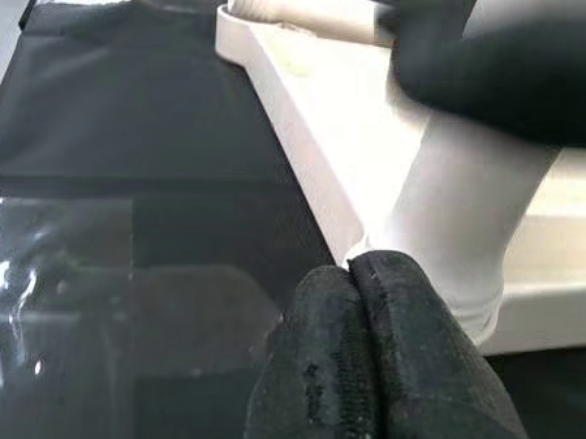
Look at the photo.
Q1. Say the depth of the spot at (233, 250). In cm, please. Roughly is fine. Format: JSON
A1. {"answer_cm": 23}

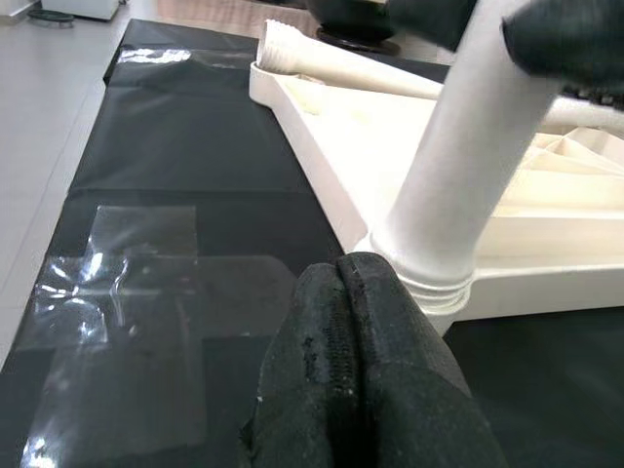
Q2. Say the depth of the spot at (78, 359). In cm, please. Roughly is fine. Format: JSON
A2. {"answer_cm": 15}

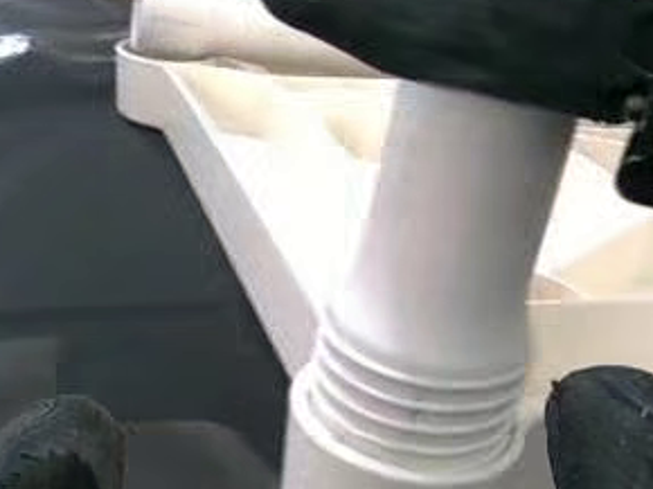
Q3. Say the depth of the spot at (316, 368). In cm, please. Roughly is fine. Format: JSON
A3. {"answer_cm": 21}

